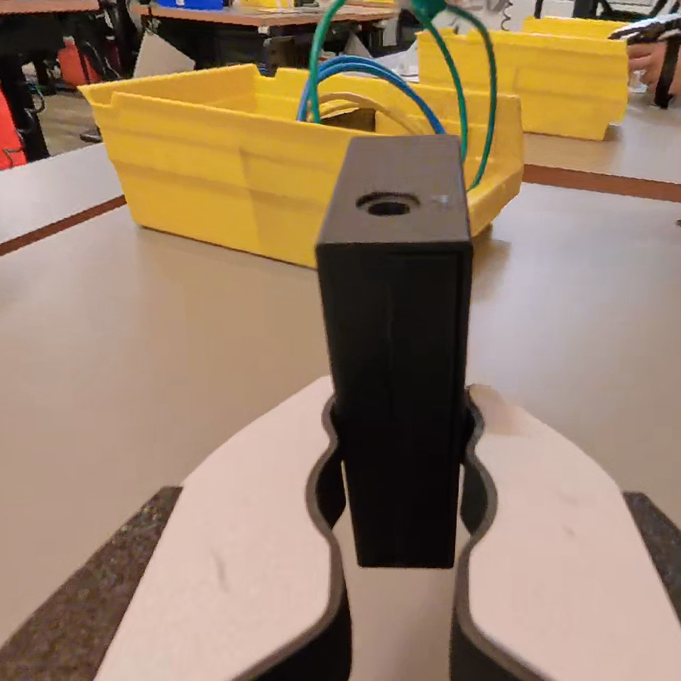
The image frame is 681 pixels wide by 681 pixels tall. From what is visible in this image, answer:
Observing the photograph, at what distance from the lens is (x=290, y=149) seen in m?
0.411

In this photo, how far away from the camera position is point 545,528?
7.9cm

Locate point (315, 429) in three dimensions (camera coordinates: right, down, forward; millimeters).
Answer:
(-4, 17, 107)

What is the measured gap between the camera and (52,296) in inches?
16.50

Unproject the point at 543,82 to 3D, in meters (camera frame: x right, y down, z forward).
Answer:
(0.283, -0.342, 0.822)

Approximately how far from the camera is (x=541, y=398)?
0.306 meters

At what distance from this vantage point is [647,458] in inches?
10.20

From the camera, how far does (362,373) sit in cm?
10.2

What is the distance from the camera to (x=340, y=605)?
2.72 inches

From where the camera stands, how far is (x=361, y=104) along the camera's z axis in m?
0.556

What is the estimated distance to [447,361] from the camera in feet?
0.322
